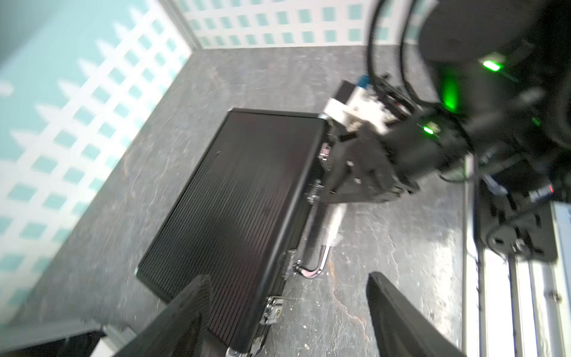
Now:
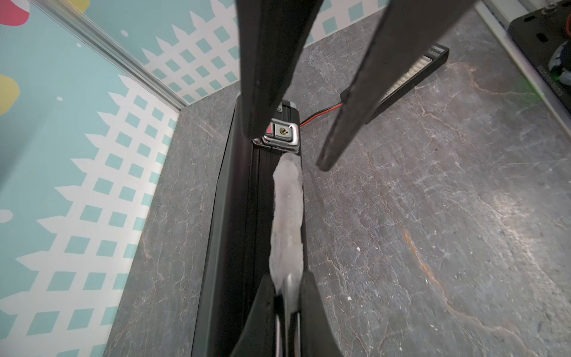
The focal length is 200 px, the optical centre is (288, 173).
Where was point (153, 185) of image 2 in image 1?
[147, 111]
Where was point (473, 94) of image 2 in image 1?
hidden
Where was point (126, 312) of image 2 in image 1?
[95, 211]
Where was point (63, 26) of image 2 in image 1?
out of view
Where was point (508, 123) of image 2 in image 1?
[435, 188]
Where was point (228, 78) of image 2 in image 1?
[249, 40]
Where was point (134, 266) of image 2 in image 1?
[111, 177]
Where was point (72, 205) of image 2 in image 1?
[69, 101]
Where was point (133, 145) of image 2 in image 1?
[139, 67]
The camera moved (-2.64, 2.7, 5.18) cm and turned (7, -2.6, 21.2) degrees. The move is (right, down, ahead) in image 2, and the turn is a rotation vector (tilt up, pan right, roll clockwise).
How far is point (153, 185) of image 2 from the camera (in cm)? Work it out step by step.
In image 1: (147, 111)
Lens distortion: small
Without the rotation = (147, 111) rotated by (-7, 2.6, -21.2) degrees = (154, 188)
Disparity in y = 188 - 185 = 3 px, too small to triangulate
Estimated depth ≈ 55.7 cm
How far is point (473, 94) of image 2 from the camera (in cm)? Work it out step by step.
In image 1: hidden, so can't triangulate
Estimated depth ≈ 25.5 cm
